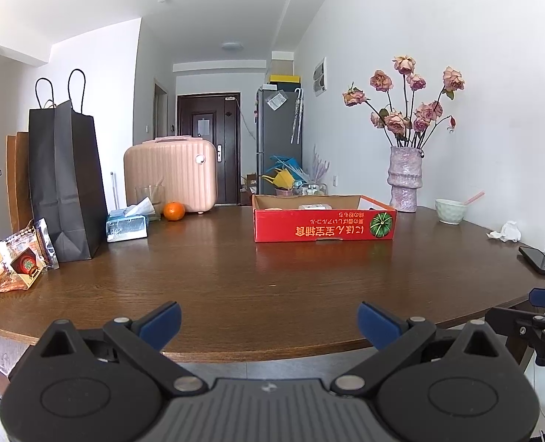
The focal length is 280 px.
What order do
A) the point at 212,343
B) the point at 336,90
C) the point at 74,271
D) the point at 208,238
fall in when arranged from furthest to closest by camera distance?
the point at 336,90, the point at 208,238, the point at 74,271, the point at 212,343

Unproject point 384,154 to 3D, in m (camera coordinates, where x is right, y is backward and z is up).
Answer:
(0.632, -1.450, 0.385)

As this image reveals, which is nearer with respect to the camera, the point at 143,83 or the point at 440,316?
the point at 440,316

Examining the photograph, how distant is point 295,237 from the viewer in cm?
57.5

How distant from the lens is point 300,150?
3359mm

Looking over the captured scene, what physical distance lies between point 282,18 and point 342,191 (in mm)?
2181

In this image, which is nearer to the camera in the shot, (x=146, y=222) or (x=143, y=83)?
(x=146, y=222)

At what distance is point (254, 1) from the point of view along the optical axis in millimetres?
2235

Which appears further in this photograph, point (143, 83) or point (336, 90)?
point (143, 83)

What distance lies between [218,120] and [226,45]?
152.4 centimetres

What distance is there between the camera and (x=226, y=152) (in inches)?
192.29

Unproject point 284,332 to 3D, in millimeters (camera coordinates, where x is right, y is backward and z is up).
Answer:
(13, -276, -118)

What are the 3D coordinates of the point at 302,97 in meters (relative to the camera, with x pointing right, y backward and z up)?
(0.372, -3.153, 1.515)

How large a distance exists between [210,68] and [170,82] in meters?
0.734

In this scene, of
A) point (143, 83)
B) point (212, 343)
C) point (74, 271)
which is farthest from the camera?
point (143, 83)

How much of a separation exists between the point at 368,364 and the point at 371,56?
182.3 centimetres

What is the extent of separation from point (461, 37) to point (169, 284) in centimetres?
119.5

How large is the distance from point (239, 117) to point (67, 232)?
4.734 meters

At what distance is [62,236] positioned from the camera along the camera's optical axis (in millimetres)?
435

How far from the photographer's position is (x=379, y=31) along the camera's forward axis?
4.143 feet

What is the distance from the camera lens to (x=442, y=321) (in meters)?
0.273

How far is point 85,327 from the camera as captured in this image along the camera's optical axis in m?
0.253

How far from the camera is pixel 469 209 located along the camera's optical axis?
2.633 ft
